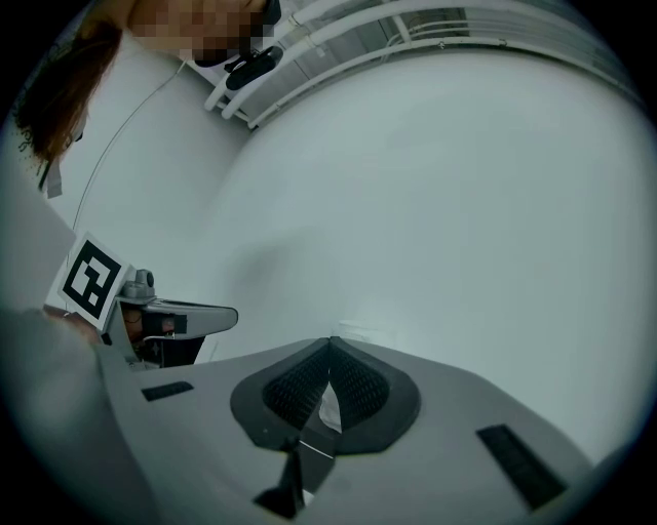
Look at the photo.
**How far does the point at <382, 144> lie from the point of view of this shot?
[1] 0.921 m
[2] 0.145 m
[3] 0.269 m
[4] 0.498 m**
[3]

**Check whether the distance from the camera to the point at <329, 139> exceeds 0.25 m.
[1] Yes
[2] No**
[1]

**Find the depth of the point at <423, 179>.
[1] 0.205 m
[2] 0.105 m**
[1]

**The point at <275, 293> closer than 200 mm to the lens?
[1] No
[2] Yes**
[1]

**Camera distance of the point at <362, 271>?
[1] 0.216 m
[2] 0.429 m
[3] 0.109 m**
[1]

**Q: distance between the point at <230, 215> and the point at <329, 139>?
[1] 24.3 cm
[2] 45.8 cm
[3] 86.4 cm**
[2]

